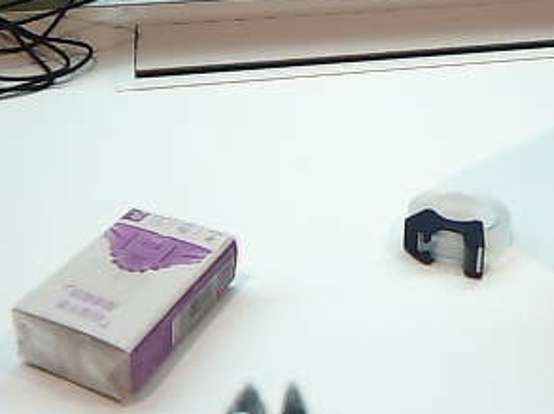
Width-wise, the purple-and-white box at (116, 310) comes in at 5.5 centimetres.
